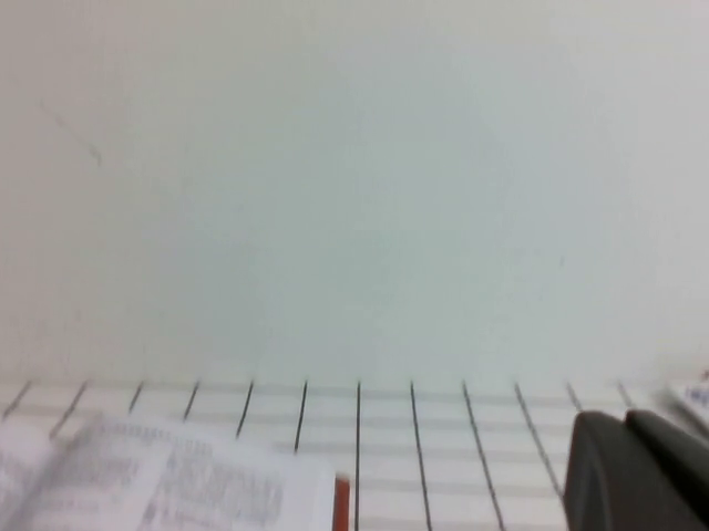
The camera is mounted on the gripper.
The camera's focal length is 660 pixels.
Input: The spot at pixel (626, 106) from the spot at pixel (109, 177), distance, in inches? Answer in a sentence.
Output: The spot at pixel (626, 106) and the spot at pixel (109, 177) are 16.4 inches apart.
Input: The spot at pixel (299, 508) from the spot at pixel (76, 178), distance, in inches? Answer in a sentence.
Output: The spot at pixel (299, 508) and the spot at pixel (76, 178) are 12.6 inches apart.
Input: The spot at pixel (554, 228) from the spot at pixel (494, 414), distance, in inches? Answer in a sentence.
Output: The spot at pixel (554, 228) and the spot at pixel (494, 414) are 6.7 inches apart.
Input: Report the depth difference of the spot at pixel (76, 178) with respect to the spot at pixel (299, 508). [inches] Answer in a sentence.
Output: Relative to the camera, the spot at pixel (76, 178) is deeper than the spot at pixel (299, 508) by 4.0 inches.
Input: Compute the depth of the spot at pixel (109, 177) in camera coordinates. [inches] Answer in a sentence.
Output: The spot at pixel (109, 177) lies at roughly 21.6 inches from the camera.
Input: I need to know if the spot at pixel (129, 163) is closer than 30 inches to the camera. (yes/no)
Output: yes
